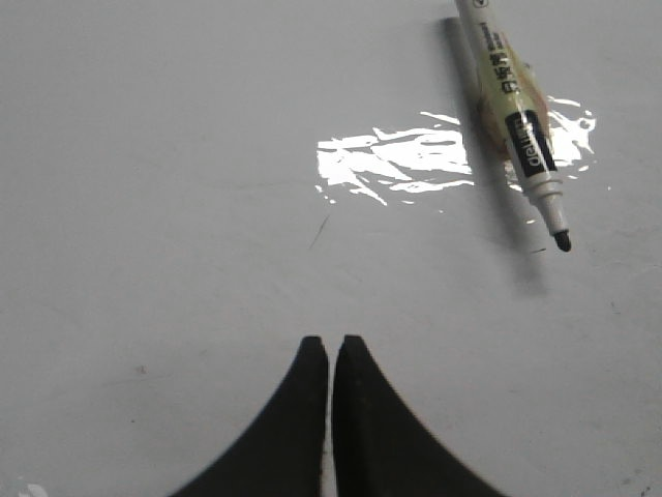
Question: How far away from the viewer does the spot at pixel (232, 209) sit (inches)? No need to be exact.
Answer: around 9 in

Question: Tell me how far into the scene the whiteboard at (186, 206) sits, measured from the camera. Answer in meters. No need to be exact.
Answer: around 0.22 m

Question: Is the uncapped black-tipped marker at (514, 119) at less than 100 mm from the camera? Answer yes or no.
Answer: no

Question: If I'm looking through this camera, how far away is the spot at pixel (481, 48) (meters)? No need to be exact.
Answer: around 0.22 m

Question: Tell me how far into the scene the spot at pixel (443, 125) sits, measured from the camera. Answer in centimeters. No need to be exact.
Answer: around 24 cm

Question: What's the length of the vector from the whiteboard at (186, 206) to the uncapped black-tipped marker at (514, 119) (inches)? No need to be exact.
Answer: around 6 in

